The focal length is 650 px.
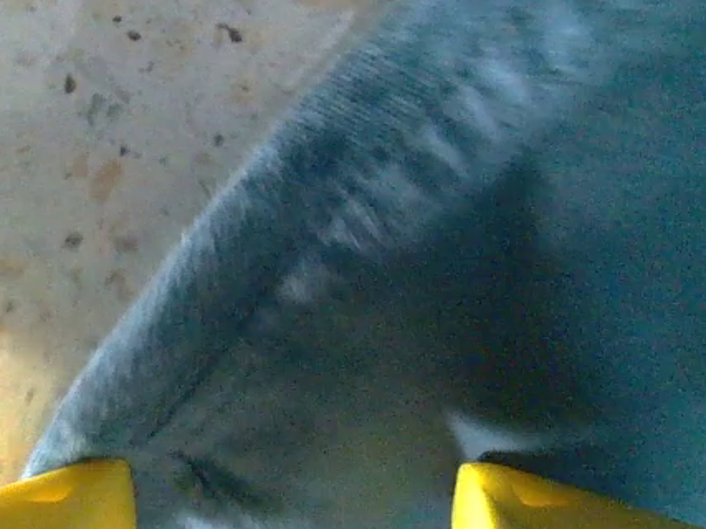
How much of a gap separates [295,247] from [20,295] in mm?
35

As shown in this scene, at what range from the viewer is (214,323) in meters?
0.08

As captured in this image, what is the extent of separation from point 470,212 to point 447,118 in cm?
1.2

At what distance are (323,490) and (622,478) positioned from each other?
4.5 centimetres

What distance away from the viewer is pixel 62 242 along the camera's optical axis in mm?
76

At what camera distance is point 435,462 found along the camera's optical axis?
0.10 m

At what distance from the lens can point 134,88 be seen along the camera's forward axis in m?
0.07

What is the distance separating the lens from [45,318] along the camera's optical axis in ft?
0.26

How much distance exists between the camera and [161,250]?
0.260 feet

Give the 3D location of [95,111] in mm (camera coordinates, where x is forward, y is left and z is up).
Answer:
(70, 29, 17)

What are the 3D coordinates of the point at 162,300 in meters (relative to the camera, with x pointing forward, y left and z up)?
(0.079, 0.024, -0.004)

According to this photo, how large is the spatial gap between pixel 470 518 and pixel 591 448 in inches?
0.88

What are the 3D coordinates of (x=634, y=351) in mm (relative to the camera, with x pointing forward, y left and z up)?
(92, -38, -12)

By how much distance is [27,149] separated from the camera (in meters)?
0.07

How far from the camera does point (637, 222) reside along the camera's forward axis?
0.08 meters

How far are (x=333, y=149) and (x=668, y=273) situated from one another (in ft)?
0.16

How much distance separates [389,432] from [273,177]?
0.04 meters

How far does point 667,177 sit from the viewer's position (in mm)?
82
